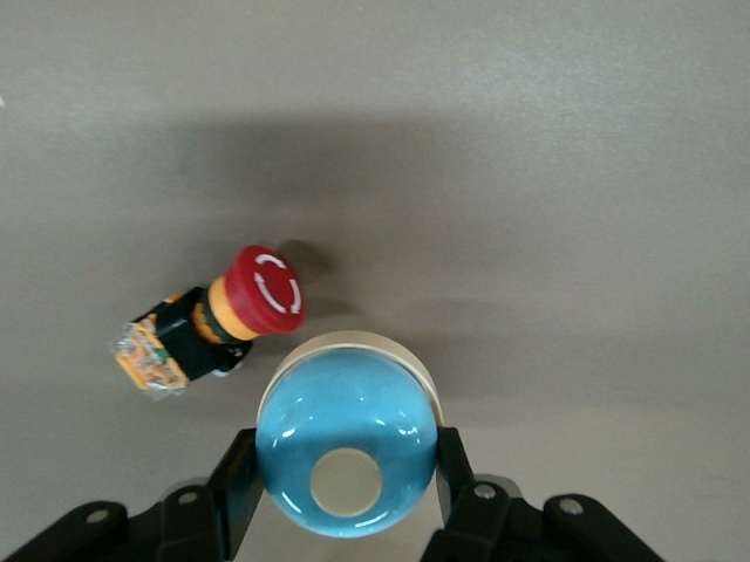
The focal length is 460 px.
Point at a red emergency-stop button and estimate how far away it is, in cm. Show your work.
Position in the image: (264, 293)
Edges: (251, 246), (274, 331)
Size in the image = √((274 - 251)² + (331 - 246)²) = 88 px
True size ≈ 3.5 cm
Distance = focal length · true size / size in the image = 460 · 3.5 / 88 = 18.3 cm
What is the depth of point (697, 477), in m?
0.210
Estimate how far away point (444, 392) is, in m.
0.209
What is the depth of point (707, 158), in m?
0.167
